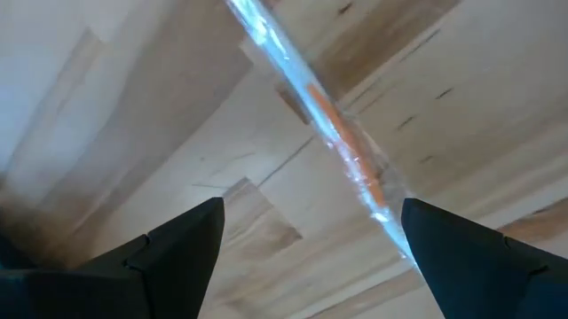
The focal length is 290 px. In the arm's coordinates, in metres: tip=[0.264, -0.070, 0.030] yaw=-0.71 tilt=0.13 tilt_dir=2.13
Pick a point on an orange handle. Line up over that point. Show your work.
Orange handle: pixel (352, 143)
Going straight down, the gripper lands at: (314, 187)
Error right in the picture ≈ 0.016 m
Error up in the picture ≈ 0.021 m
Picture right, in the arm's axes = (cos(yaw), sin(yaw)) = (cos(-0.71), sin(-0.71)) = (0.758, -0.652)
Picture up, in the arm's axes = (-sin(yaw), cos(yaw)) = (0.652, 0.758)
Move = error right × picture right + error up × picture up = 0.016 × (0.758, -0.652) + 0.021 × (0.652, 0.758) = (0.026, 0.005) m
Target = tip + move = (0.264, -0.070) + (0.026, 0.005) = (0.290, -0.065) m
Length of the move = √(0.026² + 0.005²) = 0.026 m
Lined up already (within 0.02 m)? 0.026 ≥ 0.02, so no
